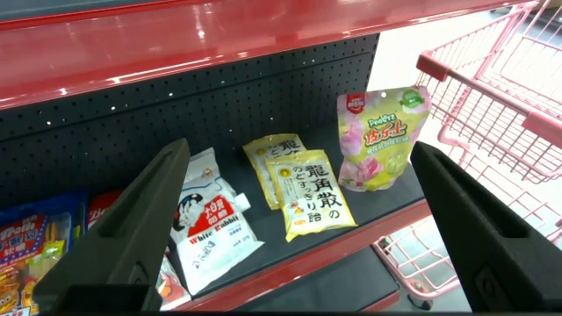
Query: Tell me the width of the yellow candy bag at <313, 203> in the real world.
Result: Roughly 12.4cm.
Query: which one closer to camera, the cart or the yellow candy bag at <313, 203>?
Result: The yellow candy bag, I think.
